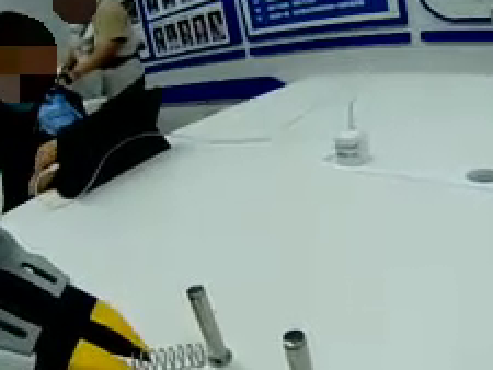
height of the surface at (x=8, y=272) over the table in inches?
3.9
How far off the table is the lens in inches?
7.9
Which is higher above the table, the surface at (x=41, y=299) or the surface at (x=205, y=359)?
surface at (x=41, y=299)
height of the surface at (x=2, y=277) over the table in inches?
3.9
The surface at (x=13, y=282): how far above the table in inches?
3.6
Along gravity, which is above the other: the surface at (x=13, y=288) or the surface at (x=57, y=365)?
surface at (x=13, y=288)
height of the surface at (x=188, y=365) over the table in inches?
0.0
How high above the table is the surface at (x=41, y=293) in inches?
3.2
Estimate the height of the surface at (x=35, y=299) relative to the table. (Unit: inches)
3.1
